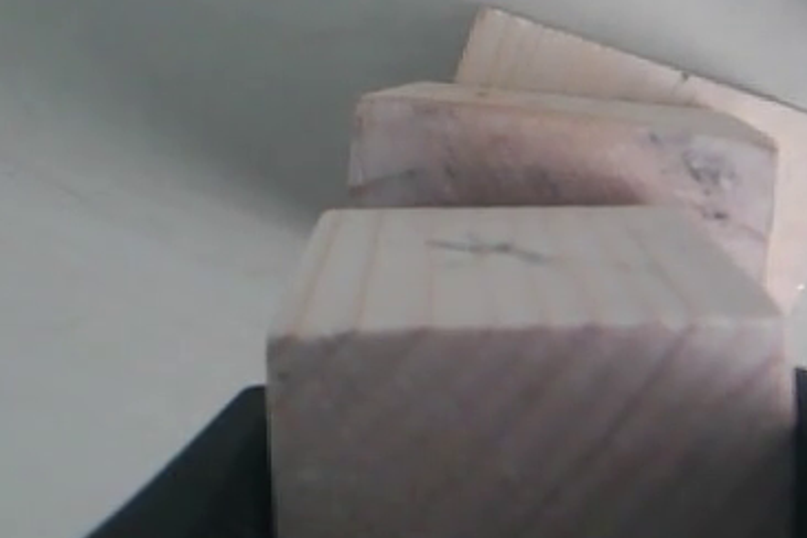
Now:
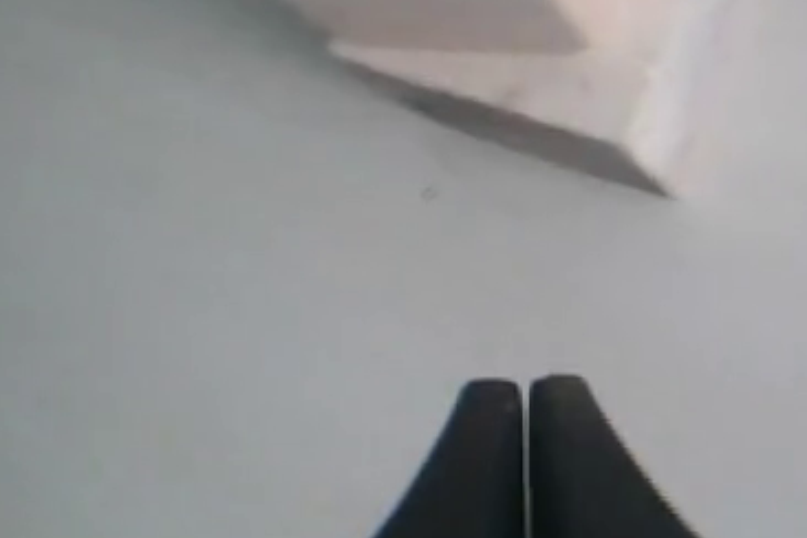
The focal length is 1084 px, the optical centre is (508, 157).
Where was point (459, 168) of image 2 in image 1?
hidden
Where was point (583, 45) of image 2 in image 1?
hidden
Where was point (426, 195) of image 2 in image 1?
hidden
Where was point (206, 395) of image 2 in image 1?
out of view
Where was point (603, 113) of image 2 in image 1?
hidden
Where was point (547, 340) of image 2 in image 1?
hidden
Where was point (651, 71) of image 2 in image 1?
hidden
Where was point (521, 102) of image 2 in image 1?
hidden
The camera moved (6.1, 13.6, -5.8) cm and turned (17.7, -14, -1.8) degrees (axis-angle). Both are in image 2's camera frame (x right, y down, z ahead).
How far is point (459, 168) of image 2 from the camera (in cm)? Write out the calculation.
In image 1: hidden, so can't triangulate
Depth by eye ≈ 33.0 cm
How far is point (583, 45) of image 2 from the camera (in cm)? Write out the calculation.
In image 1: hidden, so can't triangulate
Depth by eye ≈ 23.5 cm
